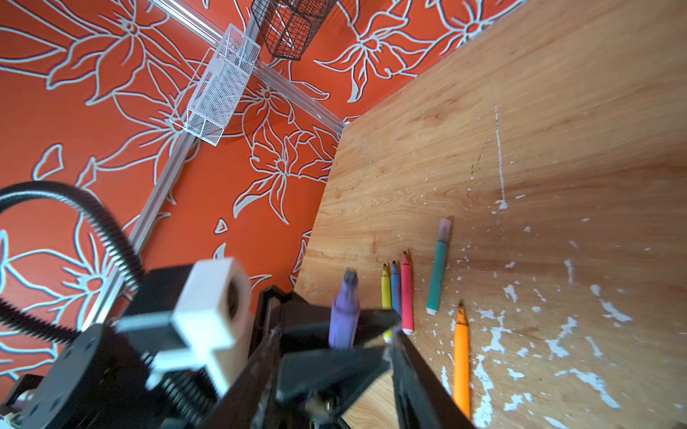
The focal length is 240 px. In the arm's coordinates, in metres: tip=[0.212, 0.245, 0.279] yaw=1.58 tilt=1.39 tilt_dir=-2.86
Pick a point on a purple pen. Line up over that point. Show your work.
Purple pen: at (344, 315)
Going straight down, the gripper lands at: (589, 402)
Gap right in the picture ≈ -0.015 m
Gap up in the picture ≈ 0.020 m
Picture right, in the arm's axes = (cos(yaw), sin(yaw)) = (cos(1.58), sin(1.58)) = (-0.009, 1.000)
Picture up, in the arm's axes = (-sin(yaw), cos(yaw)) = (-1.000, -0.009)
Move = gap right * picture right + gap up * picture up = -0.015 * (-0.009, 1.000) + 0.020 * (-1.000, -0.009) = (-0.020, -0.015) m
New position = tip + move = (0.212, 0.245) + (-0.020, -0.015) = (0.192, 0.230) m
Distance to move = sqrt((-0.020)^2 + (-0.015)^2) = 0.025 m
Lined up already (within 0.02 m)? 0.025 >= 0.02, so no
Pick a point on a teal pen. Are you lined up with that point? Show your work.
Teal pen: at (437, 274)
Going straight down, the gripper lands at: (589, 402)
Gap right in the picture ≈ -0.086 m
Gap up in the picture ≈ 0.149 m
Picture right, in the arm's axes = (cos(yaw), sin(yaw)) = (cos(1.58), sin(1.58)) = (-0.009, 1.000)
Picture up, in the arm's axes = (-sin(yaw), cos(yaw)) = (-1.000, -0.009)
Move = gap right * picture right + gap up * picture up = -0.086 * (-0.009, 1.000) + 0.149 * (-1.000, -0.009) = (-0.148, -0.087) m
New position = tip + move = (0.212, 0.245) + (-0.148, -0.087) = (0.064, 0.158) m
Distance to move = sqrt((-0.148)^2 + (-0.087)^2) = 0.172 m
Lined up (within 0.02 m)? 0.172 >= 0.02, so no
